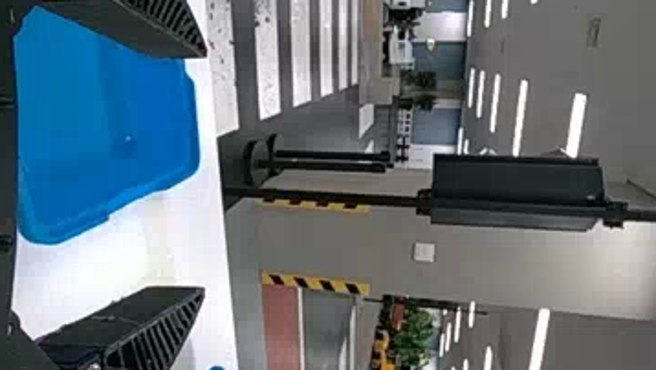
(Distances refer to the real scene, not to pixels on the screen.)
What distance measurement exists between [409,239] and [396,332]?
31.405 ft

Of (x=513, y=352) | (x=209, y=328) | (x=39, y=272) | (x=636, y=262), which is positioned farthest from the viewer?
(x=513, y=352)

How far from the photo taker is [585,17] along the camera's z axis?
391.3 cm

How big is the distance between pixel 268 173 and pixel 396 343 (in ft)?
31.920

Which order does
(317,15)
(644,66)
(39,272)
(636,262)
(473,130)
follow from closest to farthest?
(39,272)
(636,262)
(644,66)
(317,15)
(473,130)

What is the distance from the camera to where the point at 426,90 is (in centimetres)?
1242.0

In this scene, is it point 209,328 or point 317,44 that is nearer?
point 209,328

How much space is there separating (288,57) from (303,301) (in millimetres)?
2477

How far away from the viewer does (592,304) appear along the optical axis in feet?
7.997

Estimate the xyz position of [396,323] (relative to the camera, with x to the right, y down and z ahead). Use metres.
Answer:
(1.975, 3.941, 11.313)

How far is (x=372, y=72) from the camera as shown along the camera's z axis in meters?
7.320

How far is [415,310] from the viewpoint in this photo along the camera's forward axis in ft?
37.582

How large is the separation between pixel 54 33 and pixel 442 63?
12.864 metres

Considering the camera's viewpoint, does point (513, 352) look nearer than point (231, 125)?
No

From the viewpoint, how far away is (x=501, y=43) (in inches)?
307.46

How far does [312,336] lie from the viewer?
15.376 ft

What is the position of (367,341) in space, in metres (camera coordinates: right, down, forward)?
(0.978, 3.823, 9.740)

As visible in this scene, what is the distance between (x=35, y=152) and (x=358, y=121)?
658.1cm

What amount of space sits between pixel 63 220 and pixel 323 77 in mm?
4200

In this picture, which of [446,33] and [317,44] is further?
[446,33]

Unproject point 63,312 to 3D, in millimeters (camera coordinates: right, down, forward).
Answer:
(-277, 134, 434)

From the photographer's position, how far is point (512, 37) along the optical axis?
22.953ft

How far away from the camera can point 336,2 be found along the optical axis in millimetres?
4673
